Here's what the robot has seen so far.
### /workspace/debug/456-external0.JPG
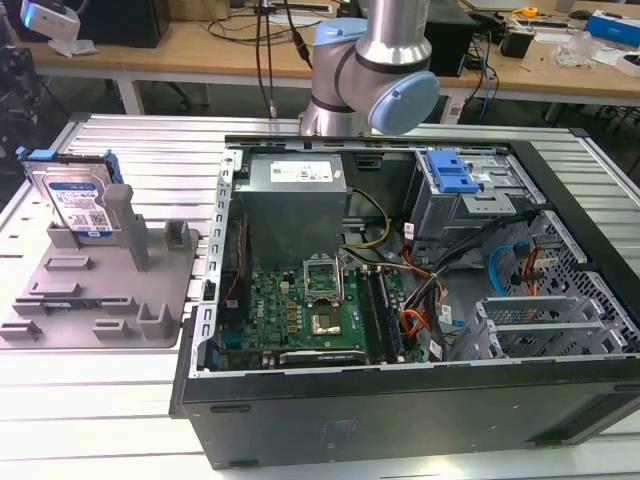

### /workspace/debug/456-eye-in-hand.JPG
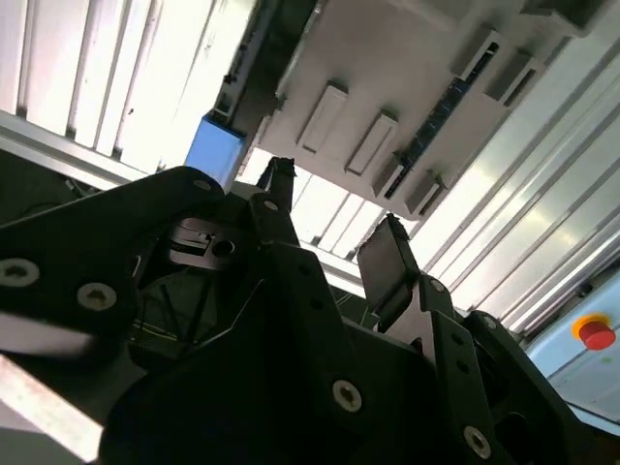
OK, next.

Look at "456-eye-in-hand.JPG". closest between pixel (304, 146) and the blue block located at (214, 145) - the blue block located at (214, 145)
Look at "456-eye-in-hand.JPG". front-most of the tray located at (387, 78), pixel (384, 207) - the tray located at (387, 78)
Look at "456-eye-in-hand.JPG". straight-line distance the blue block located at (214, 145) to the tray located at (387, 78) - 18.1 cm
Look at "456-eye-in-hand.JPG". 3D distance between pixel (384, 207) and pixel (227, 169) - 21.2 cm
